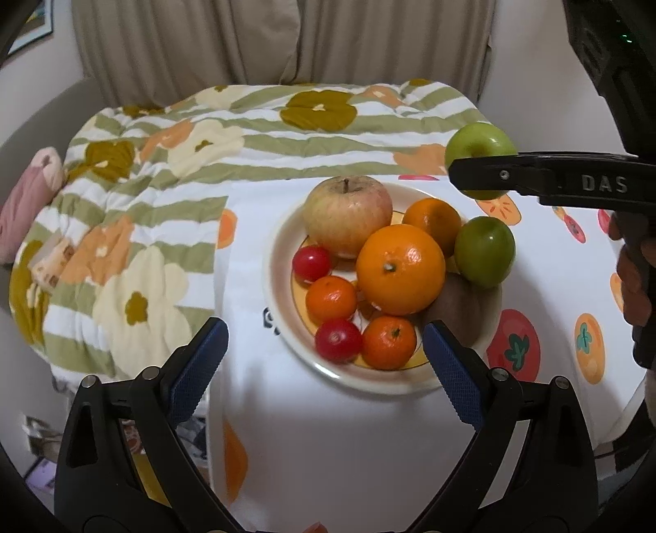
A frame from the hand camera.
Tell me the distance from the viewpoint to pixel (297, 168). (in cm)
approximately 62.6 cm
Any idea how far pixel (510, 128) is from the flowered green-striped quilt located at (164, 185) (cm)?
approximately 148.1 cm
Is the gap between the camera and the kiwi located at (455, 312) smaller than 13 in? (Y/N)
Y
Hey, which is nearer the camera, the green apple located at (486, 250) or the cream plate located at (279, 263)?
the green apple
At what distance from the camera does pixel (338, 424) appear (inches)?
approximately 5.7 in
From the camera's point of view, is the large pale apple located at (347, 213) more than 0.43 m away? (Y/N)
N
